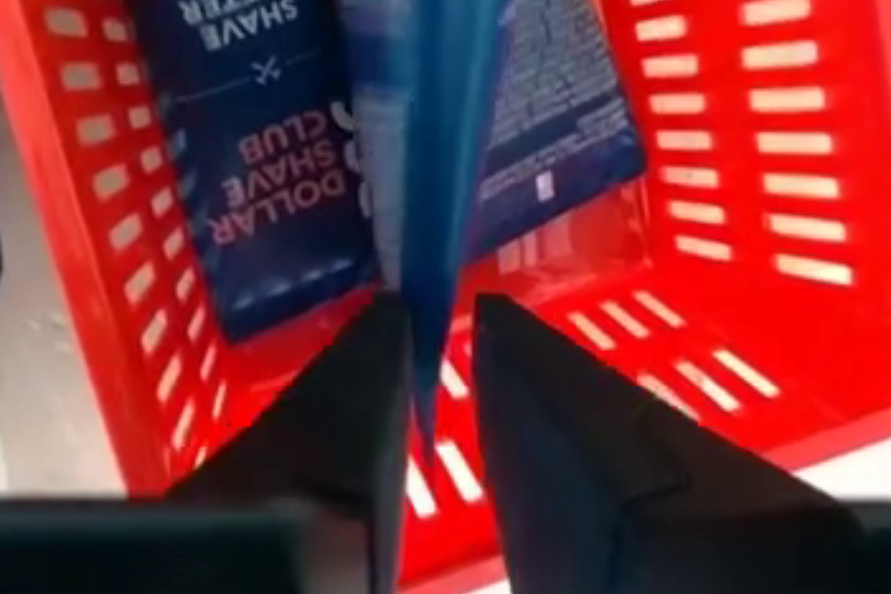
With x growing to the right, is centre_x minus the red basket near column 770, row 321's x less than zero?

yes

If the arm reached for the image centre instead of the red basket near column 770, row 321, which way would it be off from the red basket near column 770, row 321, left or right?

left

